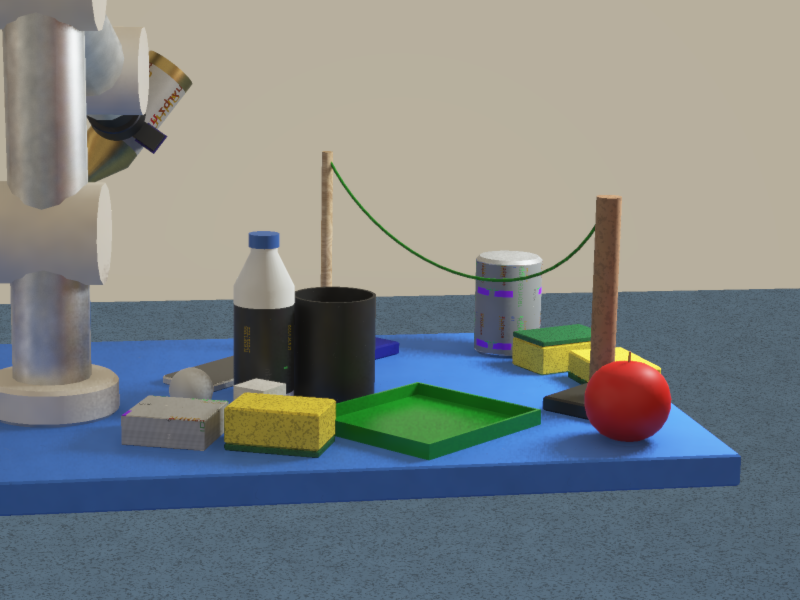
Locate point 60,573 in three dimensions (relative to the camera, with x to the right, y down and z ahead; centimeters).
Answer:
(-68.0, 54.8, 358.3)

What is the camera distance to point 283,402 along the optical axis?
162.4 cm

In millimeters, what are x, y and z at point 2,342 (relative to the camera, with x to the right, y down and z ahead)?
(-1241, 133, 5590)

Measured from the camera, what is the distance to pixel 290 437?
1.59 metres

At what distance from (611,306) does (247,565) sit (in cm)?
204.8

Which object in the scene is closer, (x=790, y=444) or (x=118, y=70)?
(x=118, y=70)

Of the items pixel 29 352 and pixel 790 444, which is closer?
pixel 29 352

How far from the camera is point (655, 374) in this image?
1.65m

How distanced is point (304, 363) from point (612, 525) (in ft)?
7.49

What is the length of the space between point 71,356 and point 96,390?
4.1 centimetres

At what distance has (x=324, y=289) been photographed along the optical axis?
1827 mm

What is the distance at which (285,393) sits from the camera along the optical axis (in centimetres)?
171.3

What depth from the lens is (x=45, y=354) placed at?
5.529 ft

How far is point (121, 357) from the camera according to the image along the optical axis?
196.0 cm

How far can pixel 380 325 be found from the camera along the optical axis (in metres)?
5.93

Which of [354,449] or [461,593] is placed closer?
[354,449]

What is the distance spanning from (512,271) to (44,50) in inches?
23.39
